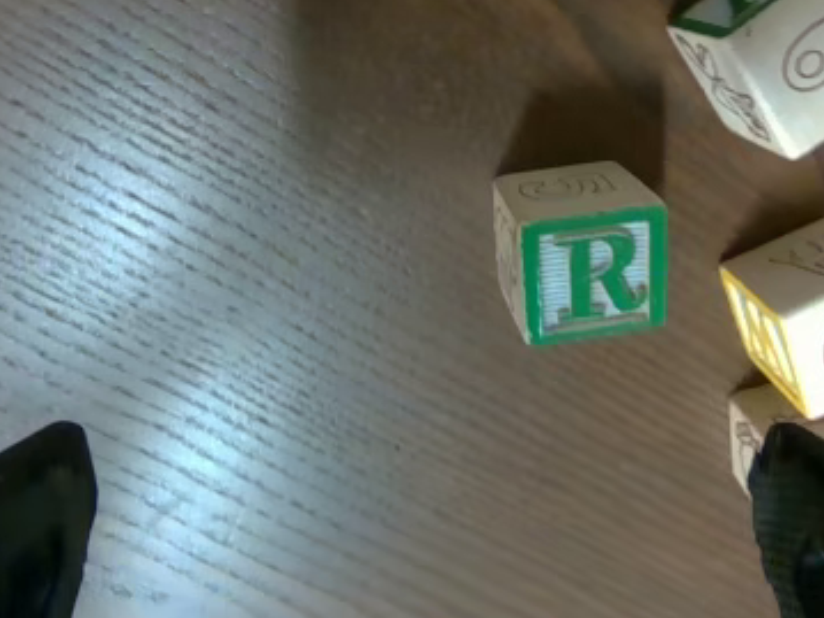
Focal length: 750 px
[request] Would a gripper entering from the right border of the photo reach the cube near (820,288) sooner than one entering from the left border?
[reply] Yes
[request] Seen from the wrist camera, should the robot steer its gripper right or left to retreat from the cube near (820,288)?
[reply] Left
